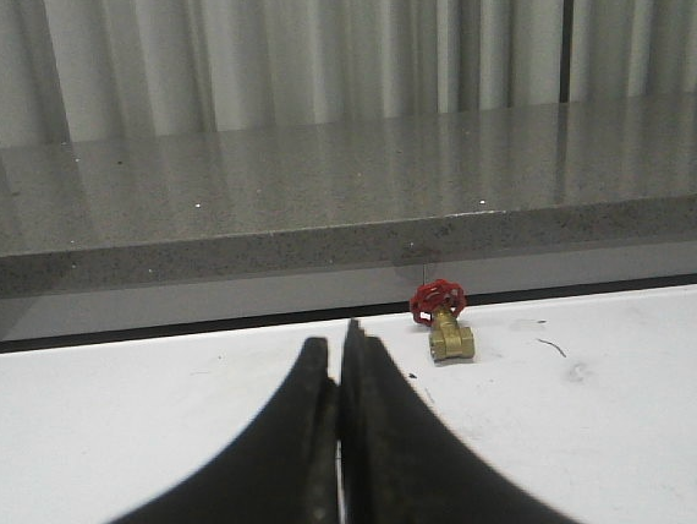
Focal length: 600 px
**Camera-to-point at column 696, row 70 range? Round it. Reply in plain English.**
116 cm.

**what is distance between the point at column 171, row 86 and the point at column 696, row 70
Round it. Reply in plain English.**
Best guess: 101 cm.

**farther from camera: the point at column 171, row 86 or the point at column 1, row 325? Reply in plain English.**
The point at column 171, row 86 is deeper.

**How far away from the viewer does the point at column 500, row 187 sit? Round it. Reply in plain English.**
Approximately 63 cm.

**What's the as-the-crow-flies distance from the point at column 634, row 220 to the point at column 632, row 49? Round it. Reply in plain English.**
approx 73 cm

**Please verify whether the lens is less than 200 cm from the point at column 632, row 49. Yes or no?**
Yes

**Please tell me whether the point at column 634, row 220 or the point at column 360, row 478 is farther from the camera. Reply in plain English.**
The point at column 634, row 220 is deeper.

